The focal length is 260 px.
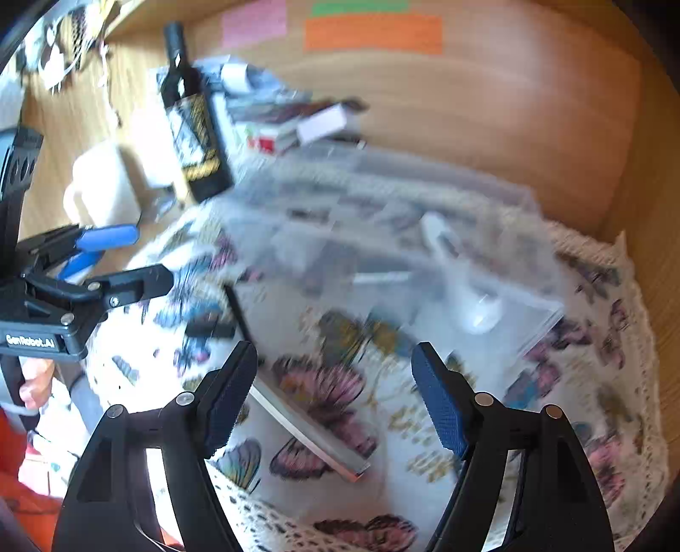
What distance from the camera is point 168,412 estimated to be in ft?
0.195

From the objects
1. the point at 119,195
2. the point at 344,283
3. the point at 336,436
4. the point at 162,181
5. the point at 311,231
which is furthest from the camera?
the point at 162,181

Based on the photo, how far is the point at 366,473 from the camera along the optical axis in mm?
119

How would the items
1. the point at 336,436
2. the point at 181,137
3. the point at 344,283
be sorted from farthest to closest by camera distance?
the point at 181,137 > the point at 344,283 > the point at 336,436

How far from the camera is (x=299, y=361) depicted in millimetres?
173

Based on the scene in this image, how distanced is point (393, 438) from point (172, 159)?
18.06 inches

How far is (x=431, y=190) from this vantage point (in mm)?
303

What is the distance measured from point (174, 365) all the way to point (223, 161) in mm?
285

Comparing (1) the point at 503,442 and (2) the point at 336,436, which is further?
(2) the point at 336,436

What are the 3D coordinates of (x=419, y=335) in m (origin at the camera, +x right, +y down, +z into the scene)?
(0.062, 0.040, 0.180)

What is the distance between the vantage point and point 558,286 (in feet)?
0.662

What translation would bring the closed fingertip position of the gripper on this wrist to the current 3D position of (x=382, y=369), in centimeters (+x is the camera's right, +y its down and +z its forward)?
(3.1, 2.2, 3.6)

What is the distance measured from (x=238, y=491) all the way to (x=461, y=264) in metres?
0.225

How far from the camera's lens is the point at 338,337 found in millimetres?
183

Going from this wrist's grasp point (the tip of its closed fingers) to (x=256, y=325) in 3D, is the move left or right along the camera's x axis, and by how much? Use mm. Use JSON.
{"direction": "left", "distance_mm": 61}

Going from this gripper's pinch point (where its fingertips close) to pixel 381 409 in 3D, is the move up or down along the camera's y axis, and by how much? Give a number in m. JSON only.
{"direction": "down", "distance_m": 0.044}

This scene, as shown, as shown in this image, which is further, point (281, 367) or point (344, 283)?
point (344, 283)

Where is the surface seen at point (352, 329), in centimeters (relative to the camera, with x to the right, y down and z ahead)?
(1.3, 3.5, 18.7)

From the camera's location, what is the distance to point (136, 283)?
0.106 metres

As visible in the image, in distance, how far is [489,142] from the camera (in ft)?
0.932

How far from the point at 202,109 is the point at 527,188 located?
1.537ft

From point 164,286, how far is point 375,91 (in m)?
0.369

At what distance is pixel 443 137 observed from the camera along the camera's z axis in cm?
31.4

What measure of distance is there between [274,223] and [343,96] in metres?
0.299

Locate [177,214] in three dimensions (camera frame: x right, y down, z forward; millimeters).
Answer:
(-239, -102, 339)

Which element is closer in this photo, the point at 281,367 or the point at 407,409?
the point at 407,409

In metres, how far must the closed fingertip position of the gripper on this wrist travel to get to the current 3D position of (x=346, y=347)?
0.050
